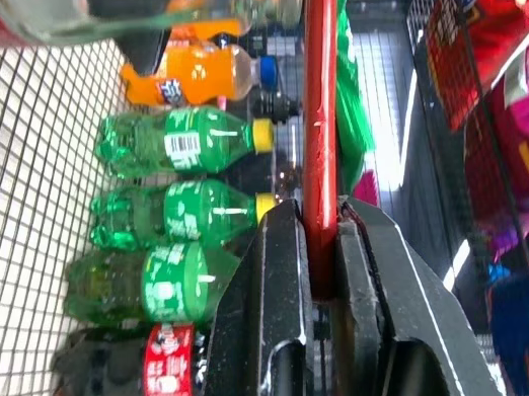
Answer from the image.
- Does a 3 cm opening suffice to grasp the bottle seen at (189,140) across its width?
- no
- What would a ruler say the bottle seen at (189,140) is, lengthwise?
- Probably 15.9 cm.
